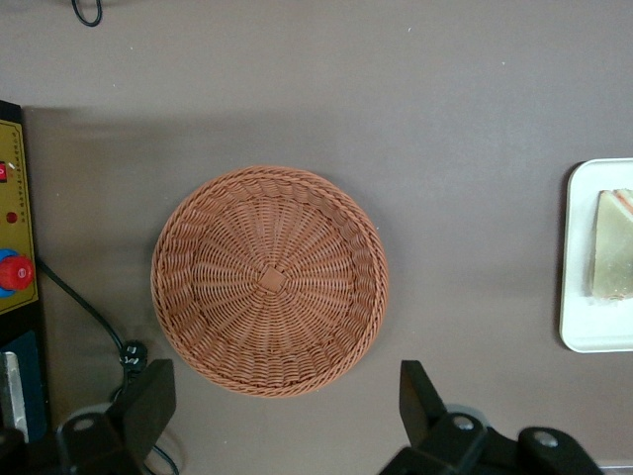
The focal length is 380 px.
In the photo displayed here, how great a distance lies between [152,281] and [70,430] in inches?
15.85

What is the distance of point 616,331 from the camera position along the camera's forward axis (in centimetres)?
53.5

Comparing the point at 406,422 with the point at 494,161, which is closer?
the point at 406,422

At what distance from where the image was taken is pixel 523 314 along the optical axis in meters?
0.54

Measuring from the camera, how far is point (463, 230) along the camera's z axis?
519mm

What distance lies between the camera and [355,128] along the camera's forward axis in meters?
0.50

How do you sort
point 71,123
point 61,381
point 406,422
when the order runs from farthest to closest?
point 61,381 → point 71,123 → point 406,422

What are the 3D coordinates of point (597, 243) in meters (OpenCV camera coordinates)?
(0.374, 0.002, 0.511)

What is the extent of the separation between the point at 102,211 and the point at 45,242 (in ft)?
0.30

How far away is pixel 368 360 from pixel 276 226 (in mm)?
231

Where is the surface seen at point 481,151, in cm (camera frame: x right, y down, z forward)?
(21.4, -12.0, 50.5)

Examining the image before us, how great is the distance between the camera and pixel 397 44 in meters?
0.49

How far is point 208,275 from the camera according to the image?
51.7cm

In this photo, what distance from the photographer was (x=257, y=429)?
22.01 inches

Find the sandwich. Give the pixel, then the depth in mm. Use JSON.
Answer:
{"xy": [610, 260], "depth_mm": 507}

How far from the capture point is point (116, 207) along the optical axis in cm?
51.5

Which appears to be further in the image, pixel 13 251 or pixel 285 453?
pixel 285 453

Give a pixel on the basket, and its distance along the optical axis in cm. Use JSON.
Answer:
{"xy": [269, 279], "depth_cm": 51.7}

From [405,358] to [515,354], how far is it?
15.8cm
